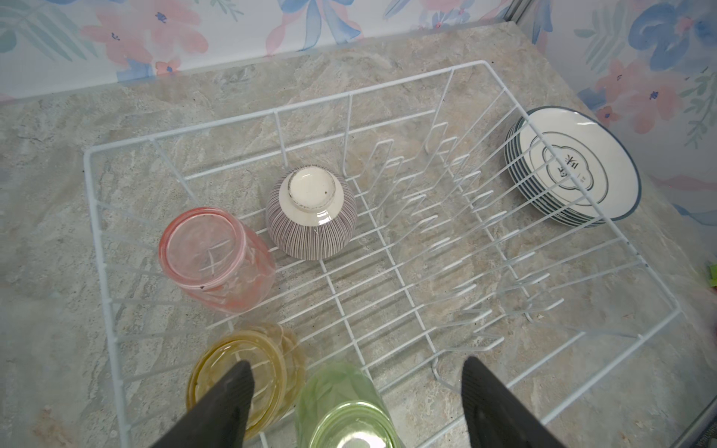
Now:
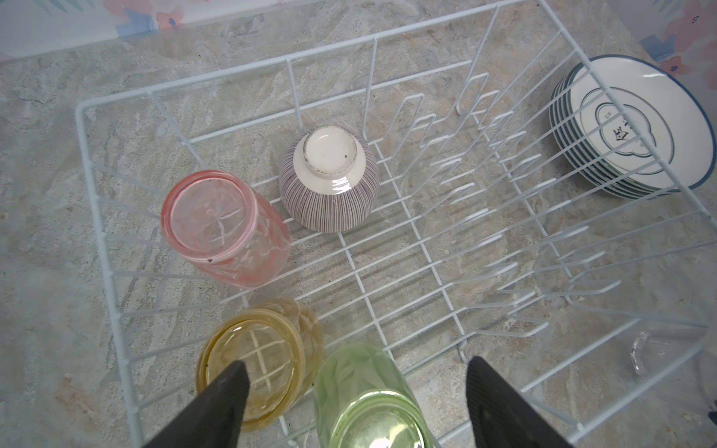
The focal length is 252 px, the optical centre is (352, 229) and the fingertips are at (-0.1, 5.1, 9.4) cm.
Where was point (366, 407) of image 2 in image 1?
[341, 417]
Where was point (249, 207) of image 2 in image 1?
[238, 238]
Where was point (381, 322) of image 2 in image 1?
[359, 343]
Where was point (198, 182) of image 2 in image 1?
[192, 218]
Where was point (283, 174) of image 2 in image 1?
[270, 207]
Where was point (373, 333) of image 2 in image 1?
[352, 354]
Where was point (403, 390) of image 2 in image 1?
[376, 402]
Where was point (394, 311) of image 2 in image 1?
[372, 332]
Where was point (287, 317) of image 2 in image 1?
[271, 338]
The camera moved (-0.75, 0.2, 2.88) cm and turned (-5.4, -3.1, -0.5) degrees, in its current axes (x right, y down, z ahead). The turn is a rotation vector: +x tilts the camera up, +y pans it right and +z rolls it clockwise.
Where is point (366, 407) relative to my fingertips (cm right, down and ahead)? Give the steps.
Match in image 1: (341, 417)
Lens distortion: small
Corrected for the turn = (341, 417) rotated by (5.4, 3.1, 0.5) degrees = (353, 382)
Parallax in y = 382 − 407 = -25 px
Pixels from centre = 382 − 229 = 153 px
Depth = (focal length × move down − pixels from centre × move ahead) / parallax = (252 × 0.2 − 153 × 2.88) / (-25) = (50.4 − 440.64) / (-25) = -390.24 / (-25) = 15.6 cm
Right of the camera ≈ 0.9 cm
Down from the camera ≈ 10.3 cm
Offset = (right, down, depth) − fingertips = (0.9, 10.3, 15.6) − (-0.1, 5.1, 9.4) = (1.0, 5.2, 6.2) cm
Between the fingers? no
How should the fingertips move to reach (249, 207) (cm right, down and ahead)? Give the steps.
Match in image 1: (238, 238)
Lens distortion: small
Corrected for the turn = (238, 238) rotated by (5.4, 3.1, 0.5) degrees = (254, 213)
Parallax in y = 213 − 207 = 6 px, too small to triangulate
Depth by eye ≈ 17.9 cm
Right of the camera = (x − centre x) × depth / focal length = (249 − 352) × 17.9 / 252 = -7.3 cm
Down from the camera = (y − centre y) × depth / focal length = (207 − 229) × 17.9 / 252 = -1.6 cm
Offset = (right, down, depth) − fingertips = (-7.3, -1.6, 17.9) − (-0.1, 5.1, 9.4) = (-7.2, -6.7, 8.5) cm
Between the fingers? no
